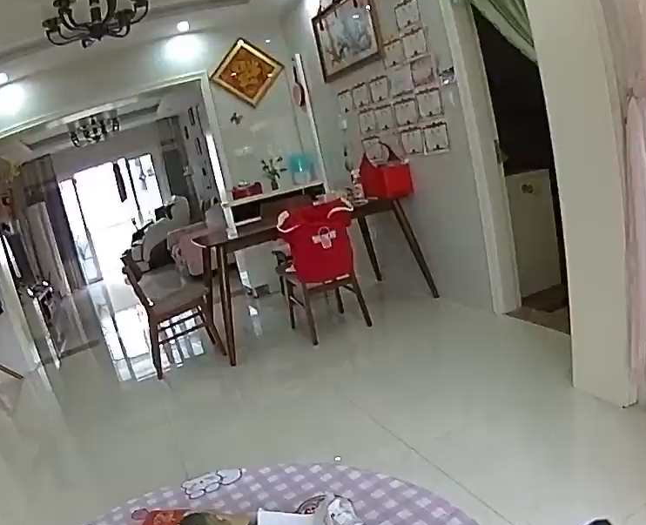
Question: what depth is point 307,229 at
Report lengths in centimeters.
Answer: Approximately 294cm.

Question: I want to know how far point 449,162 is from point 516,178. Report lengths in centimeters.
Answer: Close to 39cm.

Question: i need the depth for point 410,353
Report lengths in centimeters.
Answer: Estimated at 264cm.

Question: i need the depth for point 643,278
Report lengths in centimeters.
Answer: It's roughly 153cm from the lens.

